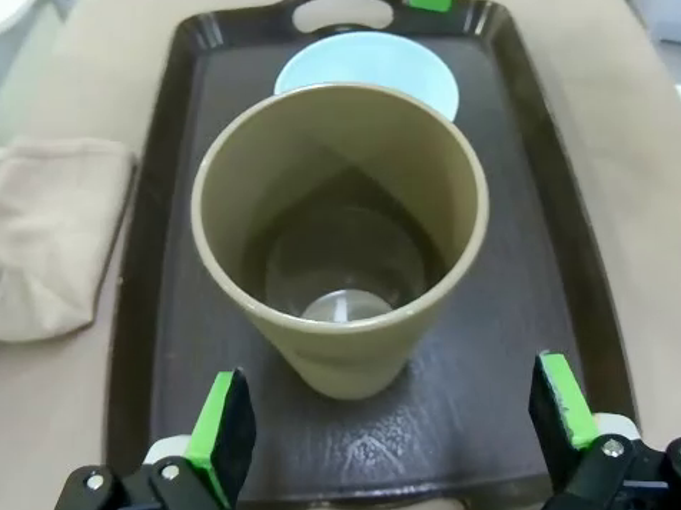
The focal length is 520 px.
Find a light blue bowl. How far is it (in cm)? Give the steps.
Position in the image: (375, 57)
Edge pixels: (292, 57), (455, 82)
Size in pixels = √((455 − 292)² + (82 − 57)²) = 165 px
Actual size ≈ 10.8 cm
Distance = focal length × actual size / size in pixels = 520 × 10.8 / 165 = 34.0 cm
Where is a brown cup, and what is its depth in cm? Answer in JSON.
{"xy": [341, 206], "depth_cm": 22.6}
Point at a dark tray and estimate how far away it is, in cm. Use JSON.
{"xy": [448, 432], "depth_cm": 26.1}
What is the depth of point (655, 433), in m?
0.26
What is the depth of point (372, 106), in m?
0.18
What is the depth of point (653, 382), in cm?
27.3
